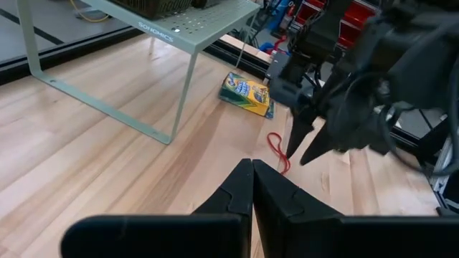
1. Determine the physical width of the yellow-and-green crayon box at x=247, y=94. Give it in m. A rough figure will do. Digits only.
0.10
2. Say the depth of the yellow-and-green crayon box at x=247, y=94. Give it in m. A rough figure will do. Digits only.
0.46
